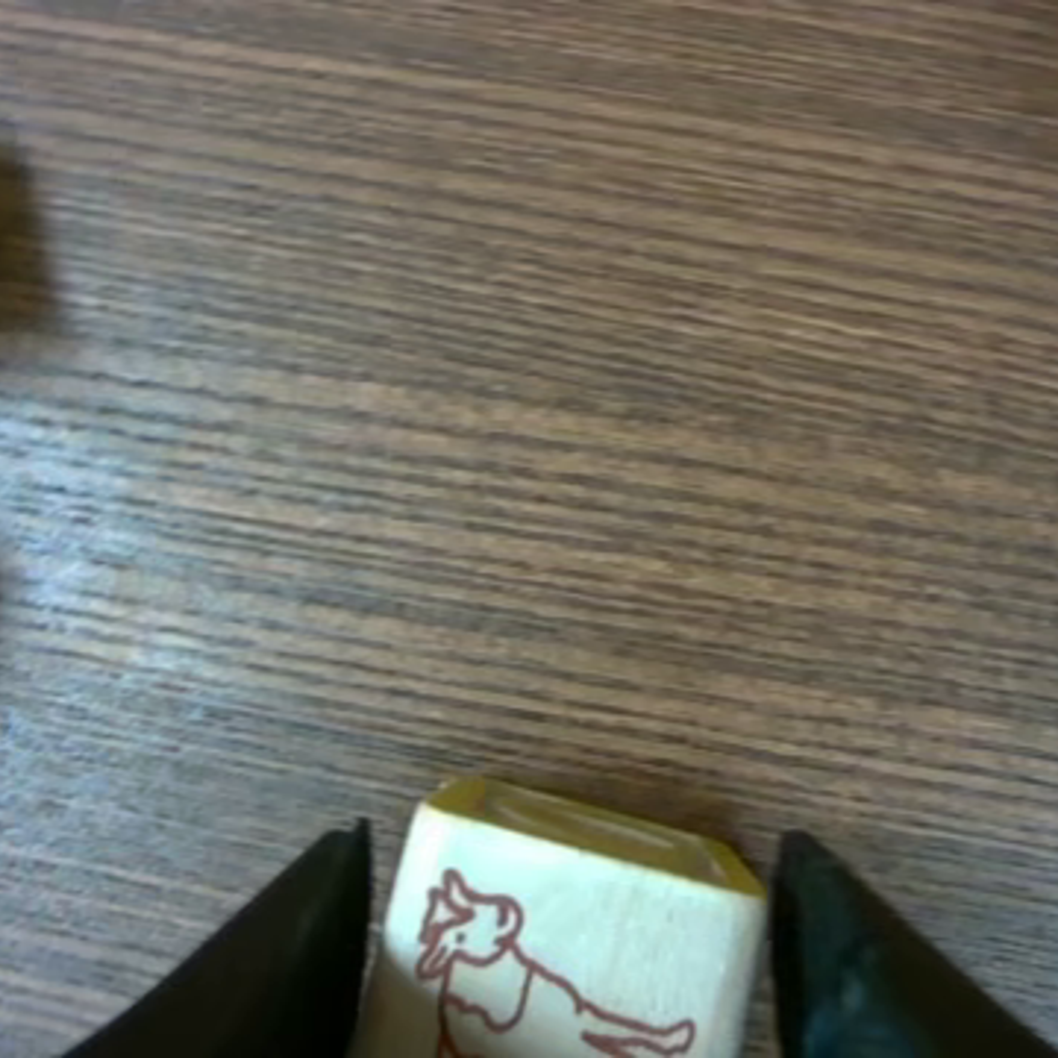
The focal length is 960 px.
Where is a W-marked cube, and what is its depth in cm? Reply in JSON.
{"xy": [574, 927], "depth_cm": 7.4}
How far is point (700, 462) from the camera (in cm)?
11.2
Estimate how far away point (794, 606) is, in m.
0.109
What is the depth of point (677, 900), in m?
0.074
